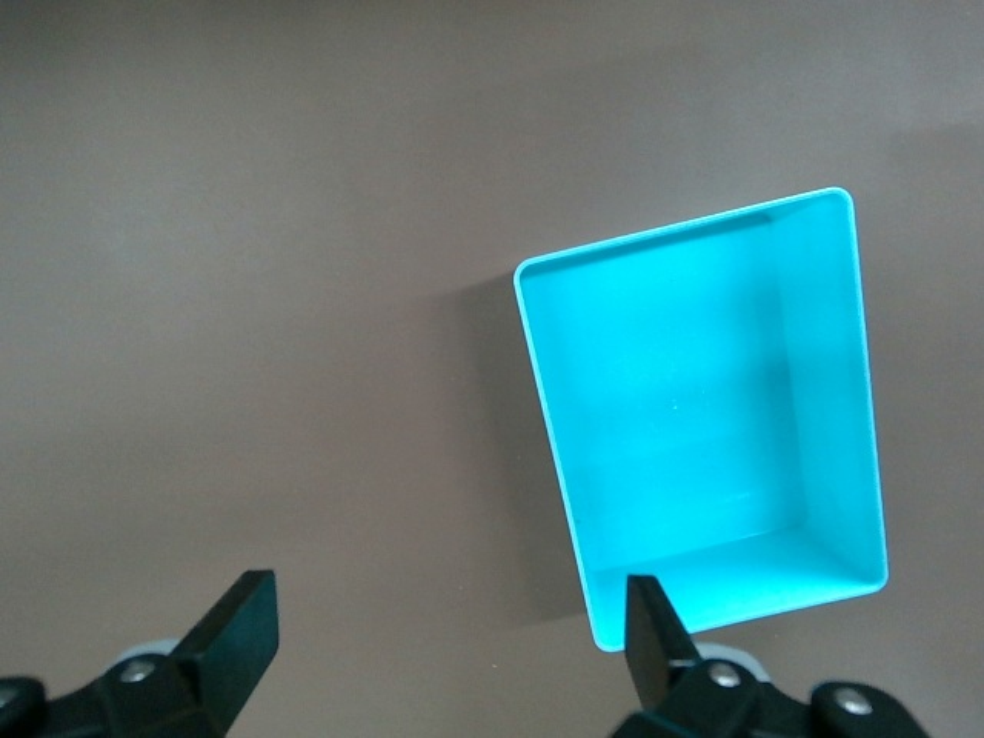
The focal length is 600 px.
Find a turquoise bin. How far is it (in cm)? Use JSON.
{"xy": [698, 352], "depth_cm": 52.9}
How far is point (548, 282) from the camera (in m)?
0.513
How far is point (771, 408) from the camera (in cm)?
54.0
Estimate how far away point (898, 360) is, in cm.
53.5
